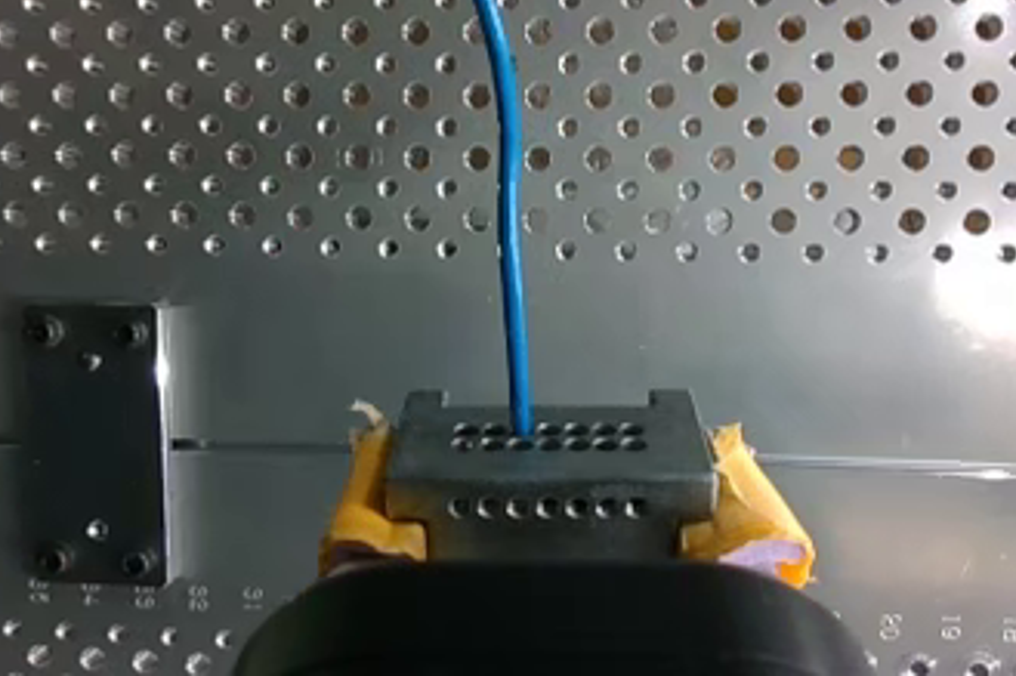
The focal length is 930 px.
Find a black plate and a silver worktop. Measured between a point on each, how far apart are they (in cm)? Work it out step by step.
Black plate: at (91, 446), depth ≈ 32.5 cm
Silver worktop: at (878, 121), depth ≈ 29.7 cm
Difference across the image ≈ 28.5 cm
Depth difference = 32.5 - 29.7 = 2.8 cm
Distance = sqrt(difference across the image^2 + depth difference^2) = sqrt(28.5^2 + 2.8^2) = 28.6 cm
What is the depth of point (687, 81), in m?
0.298
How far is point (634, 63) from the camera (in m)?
0.302
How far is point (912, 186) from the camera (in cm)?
29.7
